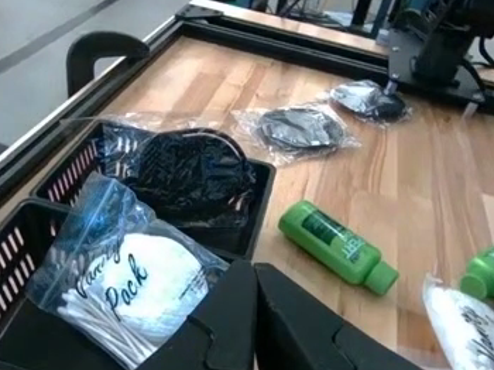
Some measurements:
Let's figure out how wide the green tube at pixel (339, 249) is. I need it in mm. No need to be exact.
35 mm
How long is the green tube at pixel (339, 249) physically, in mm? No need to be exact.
102 mm
